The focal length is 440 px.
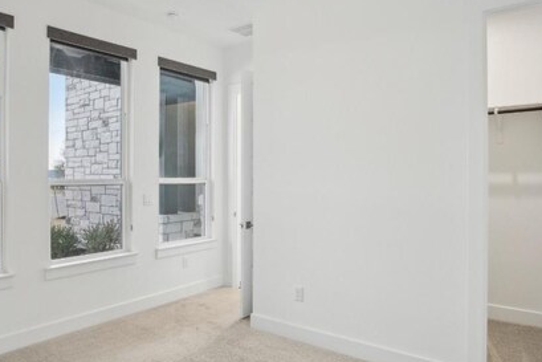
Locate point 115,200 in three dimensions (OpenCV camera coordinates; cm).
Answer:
(-148, 19, 403)

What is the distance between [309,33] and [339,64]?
383 mm

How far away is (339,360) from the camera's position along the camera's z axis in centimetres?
315

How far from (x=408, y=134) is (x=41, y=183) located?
2796 millimetres

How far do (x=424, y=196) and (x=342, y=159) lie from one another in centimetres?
64

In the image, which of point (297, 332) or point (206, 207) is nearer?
point (297, 332)

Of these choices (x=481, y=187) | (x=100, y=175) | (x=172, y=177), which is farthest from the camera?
(x=172, y=177)

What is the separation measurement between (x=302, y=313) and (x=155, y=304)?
1.63 m

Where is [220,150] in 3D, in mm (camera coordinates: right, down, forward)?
(-604, -360, 5118)

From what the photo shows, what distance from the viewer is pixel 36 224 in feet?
10.9

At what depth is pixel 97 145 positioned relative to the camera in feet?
12.7

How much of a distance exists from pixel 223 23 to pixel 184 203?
1.98 meters

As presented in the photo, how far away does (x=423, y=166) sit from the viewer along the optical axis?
2944 mm

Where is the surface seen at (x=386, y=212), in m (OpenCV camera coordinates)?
(0.79, 0.22, 3.10)

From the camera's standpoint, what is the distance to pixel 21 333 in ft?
10.5

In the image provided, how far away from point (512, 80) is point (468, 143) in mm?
1726

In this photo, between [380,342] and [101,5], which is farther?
[101,5]

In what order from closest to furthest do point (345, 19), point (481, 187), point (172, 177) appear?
point (481, 187), point (345, 19), point (172, 177)

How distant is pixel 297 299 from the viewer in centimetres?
351

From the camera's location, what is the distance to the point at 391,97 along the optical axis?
3.07 m

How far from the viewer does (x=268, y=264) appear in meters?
3.68

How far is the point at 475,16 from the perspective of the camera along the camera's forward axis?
276 centimetres

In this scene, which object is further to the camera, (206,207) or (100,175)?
(206,207)
